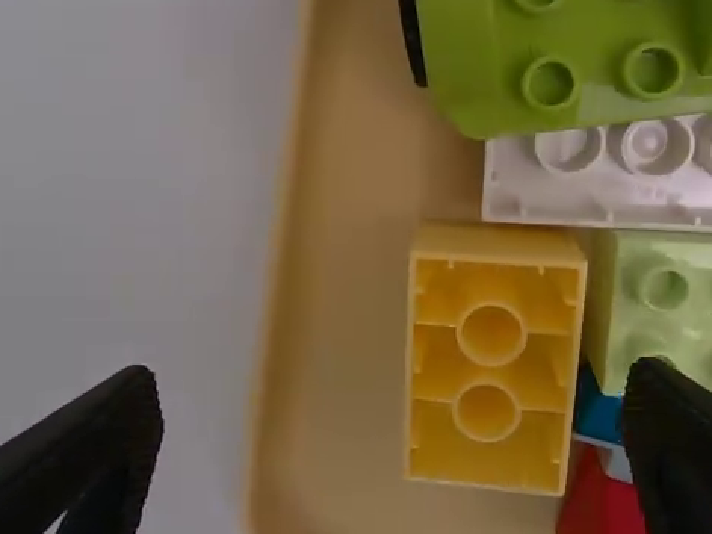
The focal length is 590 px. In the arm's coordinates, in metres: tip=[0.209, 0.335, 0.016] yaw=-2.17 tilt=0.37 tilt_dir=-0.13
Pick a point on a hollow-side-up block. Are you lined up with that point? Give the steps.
Hollow-side-up block: pixel (490, 357)
Where the gripper would land: (413, 337)
Gap right in the image ≈ 0.015 m
Gap up in the image ≈ -0.004 m
Image right, in the arm's axes = (cos(yaw), sin(yaw)) = (cos(-2.17), sin(-2.17)) = (-0.564, -0.826)
Image up, in the arm's axes = (-sin(yaw), cos(yaw)) = (0.826, -0.564)
Move = gap right × image right + gap up × image up = 0.015 × (-0.564, -0.826) + (-0.004) × (0.826, -0.564) = (-0.012, -0.010) m
Target = tip + move = (0.209, 0.335) + (-0.012, -0.010) = (0.197, 0.325) m
Distance to move = √((-0.012)² + (-0.010)²) = 0.016 m
Lined up (within 0.02 m)? 0.016 < 0.02, so yes
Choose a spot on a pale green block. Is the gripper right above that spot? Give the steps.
Pale green block: pixel (697, 318)
Where the gripper would land: (413, 337)
Gap right in the image ≈ 0.055 m
Gap up in the image ≈ 0.004 m
Image right, in the arm's axes = (cos(yaw), sin(yaw)) = (cos(-2.17), sin(-2.17)) = (-0.564, -0.826)
Image up, in the arm's axes = (-sin(yaw), cos(yaw)) = (0.826, -0.564)
Move = gap right × image right + gap up × image up = 0.055 × (-0.564, -0.826) + 0.004 × (0.826, -0.564) = (-0.028, -0.048) m
Target = tip + move = (0.209, 0.335) + (-0.028, -0.048) = (0.181, 0.287) m
Distance to move = √((-0.028)² + (-0.048)²) = 0.056 m
Lined up (within 0.02 m)? 0.056 ≥ 0.02, so no
